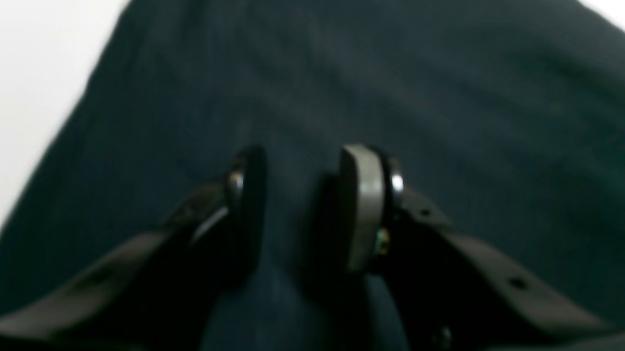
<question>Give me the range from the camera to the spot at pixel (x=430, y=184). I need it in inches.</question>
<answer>5.4 inches</answer>
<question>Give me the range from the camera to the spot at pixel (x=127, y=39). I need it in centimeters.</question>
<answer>14.1 centimeters</answer>
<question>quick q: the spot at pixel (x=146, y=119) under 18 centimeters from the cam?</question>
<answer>yes</answer>
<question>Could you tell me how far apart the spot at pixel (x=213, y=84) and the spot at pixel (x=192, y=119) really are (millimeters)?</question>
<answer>21 millimeters</answer>
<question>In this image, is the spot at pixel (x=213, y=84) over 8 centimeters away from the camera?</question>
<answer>yes</answer>
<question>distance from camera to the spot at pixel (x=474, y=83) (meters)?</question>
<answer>0.165 meters</answer>
